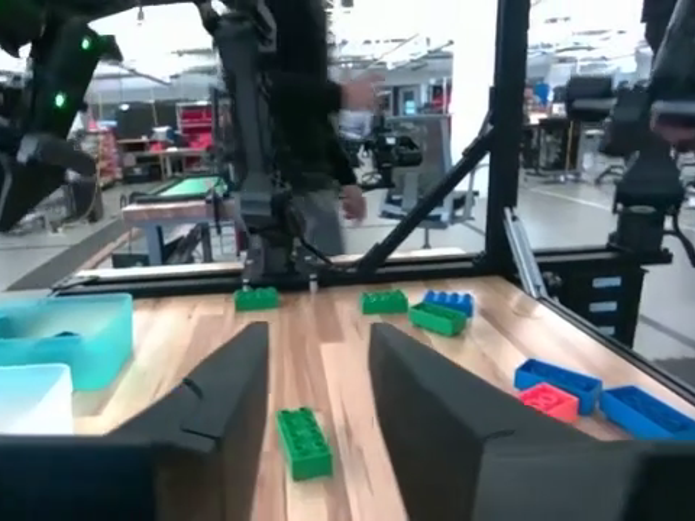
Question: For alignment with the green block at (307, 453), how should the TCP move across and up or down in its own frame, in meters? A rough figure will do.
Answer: Right: 0.01 metres, down: 0.20 metres.

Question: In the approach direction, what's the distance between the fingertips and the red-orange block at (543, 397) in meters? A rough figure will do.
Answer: ~0.23 metres.

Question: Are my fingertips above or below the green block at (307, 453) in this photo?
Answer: Above.

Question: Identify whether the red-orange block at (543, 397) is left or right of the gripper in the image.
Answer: Right.

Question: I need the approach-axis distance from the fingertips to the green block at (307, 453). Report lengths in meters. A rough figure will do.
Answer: ~0.18 metres.

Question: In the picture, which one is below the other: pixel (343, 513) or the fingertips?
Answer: Pixel (343, 513).

